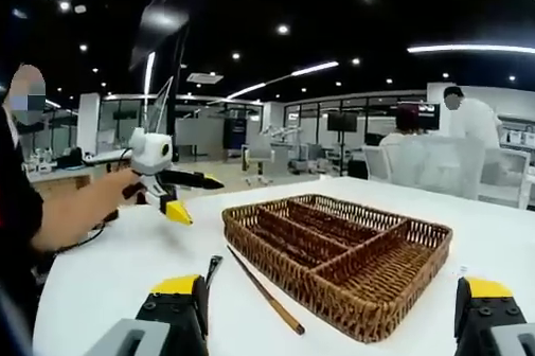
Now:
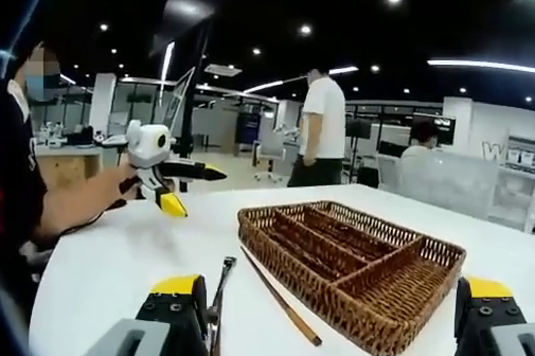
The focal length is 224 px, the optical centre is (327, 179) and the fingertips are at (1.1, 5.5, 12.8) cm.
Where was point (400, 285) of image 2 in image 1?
[386, 269]
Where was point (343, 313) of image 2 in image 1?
[324, 299]
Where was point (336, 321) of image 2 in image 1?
[318, 308]
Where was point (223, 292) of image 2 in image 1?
[209, 289]
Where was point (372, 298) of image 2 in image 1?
[356, 284]
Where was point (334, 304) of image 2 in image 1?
[314, 291]
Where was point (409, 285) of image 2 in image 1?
[395, 269]
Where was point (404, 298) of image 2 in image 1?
[390, 282]
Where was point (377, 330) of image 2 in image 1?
[358, 313]
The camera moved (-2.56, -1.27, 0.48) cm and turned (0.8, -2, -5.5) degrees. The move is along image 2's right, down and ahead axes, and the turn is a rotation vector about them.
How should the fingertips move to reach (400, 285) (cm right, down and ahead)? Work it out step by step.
In image 1: (386, 269)
Lens distortion: too large to triangulate
Depth: about 29.5 cm
Right of the camera: about 10.9 cm
Down from the camera: about 15.8 cm
From the fingertips = (right, down, depth) - fingertips = (10.9, 15.8, 29.5) - (1.1, 5.5, 12.8) = (9.8, 10.3, 16.7) cm
Between the fingers? no
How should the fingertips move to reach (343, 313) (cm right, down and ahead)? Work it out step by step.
In image 1: (324, 299)
Lens distortion: too large to triangulate
Depth: about 20.3 cm
Right of the camera: about 1.6 cm
Down from the camera: about 13.9 cm
From the fingertips = (right, down, depth) - fingertips = (1.6, 13.9, 20.3) - (1.1, 5.5, 12.8) = (0.5, 8.4, 7.5) cm
Between the fingers? no
